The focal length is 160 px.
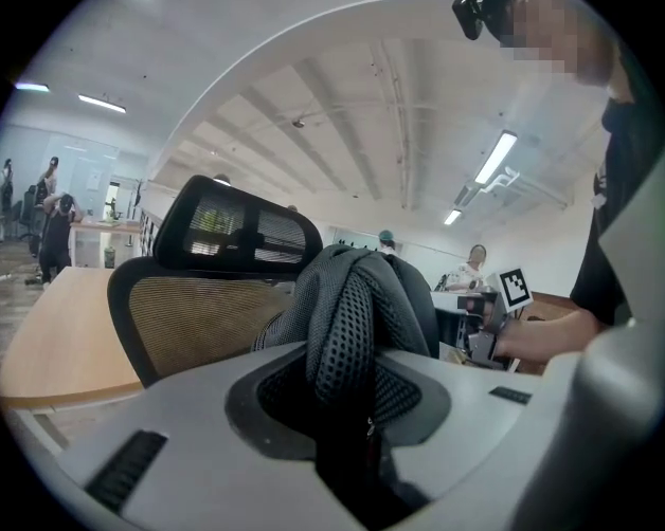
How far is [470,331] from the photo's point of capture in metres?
0.20

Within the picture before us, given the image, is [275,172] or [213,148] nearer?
[213,148]

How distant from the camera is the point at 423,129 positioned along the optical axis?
6.568ft

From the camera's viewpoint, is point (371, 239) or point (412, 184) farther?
point (371, 239)

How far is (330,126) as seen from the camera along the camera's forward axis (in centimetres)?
285.0

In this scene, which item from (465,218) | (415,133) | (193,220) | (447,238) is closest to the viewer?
(193,220)

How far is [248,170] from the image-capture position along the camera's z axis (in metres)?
5.33

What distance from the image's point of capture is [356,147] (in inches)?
130.40

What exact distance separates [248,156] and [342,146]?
323.8 cm

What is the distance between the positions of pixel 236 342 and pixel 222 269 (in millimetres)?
206

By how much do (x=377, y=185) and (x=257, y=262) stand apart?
18.759ft

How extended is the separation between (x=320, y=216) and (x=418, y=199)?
395.8 centimetres

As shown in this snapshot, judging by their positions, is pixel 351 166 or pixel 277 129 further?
pixel 351 166

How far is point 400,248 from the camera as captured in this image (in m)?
5.81

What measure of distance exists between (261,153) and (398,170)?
13.411 feet

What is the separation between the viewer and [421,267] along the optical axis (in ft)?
18.12

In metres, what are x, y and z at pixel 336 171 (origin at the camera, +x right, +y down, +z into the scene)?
(0.122, -3.214, 5.007)

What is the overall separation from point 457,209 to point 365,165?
8.952ft

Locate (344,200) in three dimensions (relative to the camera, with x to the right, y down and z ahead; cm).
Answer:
(50.5, -271.9, 636.2)

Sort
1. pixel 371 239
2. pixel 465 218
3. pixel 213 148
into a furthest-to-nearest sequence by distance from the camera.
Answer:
pixel 371 239 > pixel 465 218 > pixel 213 148

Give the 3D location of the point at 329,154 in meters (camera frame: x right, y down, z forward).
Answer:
(-0.082, -3.209, 4.085)

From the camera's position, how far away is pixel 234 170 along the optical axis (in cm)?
512.8

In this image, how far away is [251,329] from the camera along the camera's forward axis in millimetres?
390
